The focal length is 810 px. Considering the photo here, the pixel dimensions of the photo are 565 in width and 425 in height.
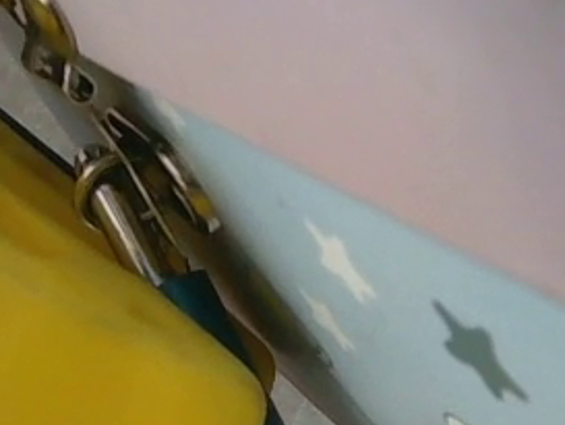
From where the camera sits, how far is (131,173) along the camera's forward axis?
0.088 m

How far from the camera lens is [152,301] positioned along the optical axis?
0.259ft

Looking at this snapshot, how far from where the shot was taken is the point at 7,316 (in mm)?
63

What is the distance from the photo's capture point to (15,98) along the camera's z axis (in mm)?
439

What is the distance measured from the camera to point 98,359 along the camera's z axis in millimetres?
68

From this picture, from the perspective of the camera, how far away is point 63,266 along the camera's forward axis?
73mm

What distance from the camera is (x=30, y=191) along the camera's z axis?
9.8 centimetres

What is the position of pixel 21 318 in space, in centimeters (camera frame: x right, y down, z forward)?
(-2.0, 0.8, 6.4)

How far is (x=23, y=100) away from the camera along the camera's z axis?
1.408 feet

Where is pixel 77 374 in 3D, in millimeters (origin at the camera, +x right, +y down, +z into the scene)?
(-17, 13, 67)

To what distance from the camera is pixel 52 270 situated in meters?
0.070

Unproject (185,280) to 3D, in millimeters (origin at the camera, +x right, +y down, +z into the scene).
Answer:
(-10, 7, 86)
